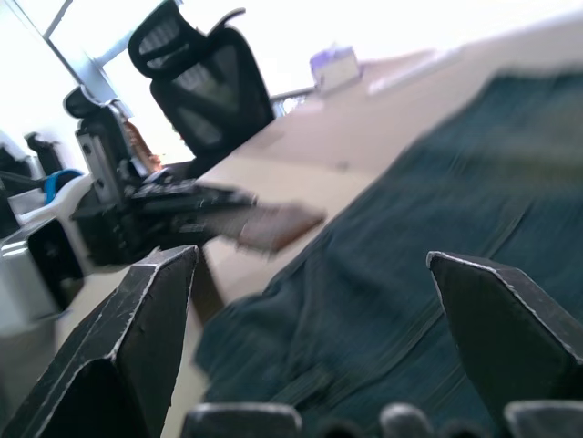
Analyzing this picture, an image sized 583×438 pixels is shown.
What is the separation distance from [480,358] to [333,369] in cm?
14.2

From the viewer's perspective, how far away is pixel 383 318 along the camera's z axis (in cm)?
23.3

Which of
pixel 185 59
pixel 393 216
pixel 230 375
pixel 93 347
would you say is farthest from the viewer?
pixel 185 59

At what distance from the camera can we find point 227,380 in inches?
9.39

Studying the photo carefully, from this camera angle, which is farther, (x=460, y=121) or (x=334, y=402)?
(x=460, y=121)

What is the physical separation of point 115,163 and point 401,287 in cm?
20.9

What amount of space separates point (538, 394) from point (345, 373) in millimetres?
152

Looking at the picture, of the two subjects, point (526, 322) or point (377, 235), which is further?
point (377, 235)

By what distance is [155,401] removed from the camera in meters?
0.07

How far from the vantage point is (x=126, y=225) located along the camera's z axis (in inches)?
8.92

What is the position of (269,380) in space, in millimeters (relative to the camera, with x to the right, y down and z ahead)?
(-15, 102, 222)

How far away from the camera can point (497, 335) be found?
74 mm

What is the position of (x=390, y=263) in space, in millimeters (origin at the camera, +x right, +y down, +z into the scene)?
(75, 35, 273)

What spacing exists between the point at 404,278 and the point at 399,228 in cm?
5.8

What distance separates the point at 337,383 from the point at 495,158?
0.25 metres

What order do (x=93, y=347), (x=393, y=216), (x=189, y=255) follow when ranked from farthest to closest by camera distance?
(x=393, y=216)
(x=189, y=255)
(x=93, y=347)

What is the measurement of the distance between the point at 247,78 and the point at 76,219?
88.1 cm

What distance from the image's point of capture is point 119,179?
0.23 metres

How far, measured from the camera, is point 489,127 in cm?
36.3

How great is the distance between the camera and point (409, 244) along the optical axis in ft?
0.92

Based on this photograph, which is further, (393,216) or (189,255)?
(393,216)

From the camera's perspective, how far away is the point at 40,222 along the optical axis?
19.9 centimetres

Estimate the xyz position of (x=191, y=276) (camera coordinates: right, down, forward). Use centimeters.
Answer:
(-2.9, 1.7, 10.3)
